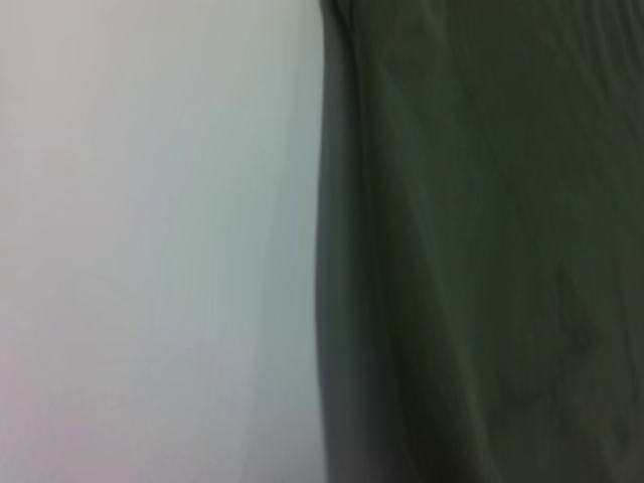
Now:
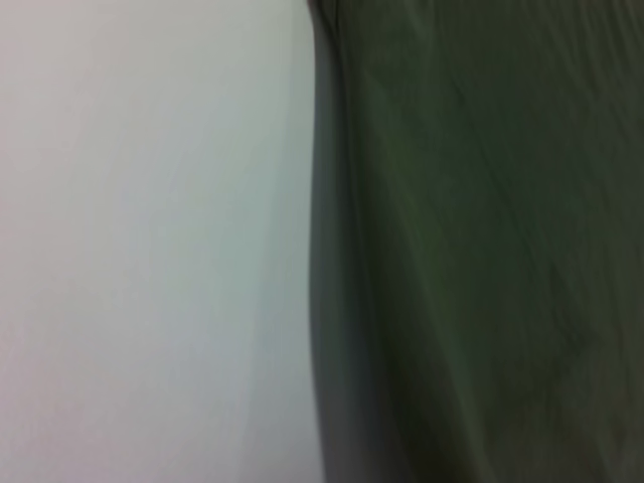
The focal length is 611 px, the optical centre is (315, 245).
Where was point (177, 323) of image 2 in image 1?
[184, 321]
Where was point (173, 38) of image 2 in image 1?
[183, 37]
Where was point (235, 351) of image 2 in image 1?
[241, 349]
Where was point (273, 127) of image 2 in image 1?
[281, 126]
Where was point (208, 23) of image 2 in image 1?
[218, 22]
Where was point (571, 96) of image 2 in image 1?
[581, 97]
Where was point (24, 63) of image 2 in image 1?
[35, 61]
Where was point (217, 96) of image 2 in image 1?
[227, 94]
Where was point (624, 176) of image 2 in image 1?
[633, 178]
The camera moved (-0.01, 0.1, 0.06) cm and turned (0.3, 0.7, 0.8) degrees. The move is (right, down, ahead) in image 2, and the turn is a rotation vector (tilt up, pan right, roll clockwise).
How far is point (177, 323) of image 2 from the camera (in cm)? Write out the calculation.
In image 1: (184, 321)
Lens distortion: small
Without the rotation = (184, 321) rotated by (-0.3, -0.7, -0.8) degrees = (177, 326)
Parallax in y = 326 − 323 = 3 px, too small to triangulate
Depth by eye ≈ 16.9 cm
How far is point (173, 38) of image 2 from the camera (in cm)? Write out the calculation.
In image 1: (183, 37)
Lens distortion: small
Without the rotation = (183, 37) rotated by (-0.3, -0.7, -0.8) degrees = (173, 42)
Parallax in y = 42 − 38 = 4 px, too small to triangulate
Depth by eye ≈ 19.4 cm
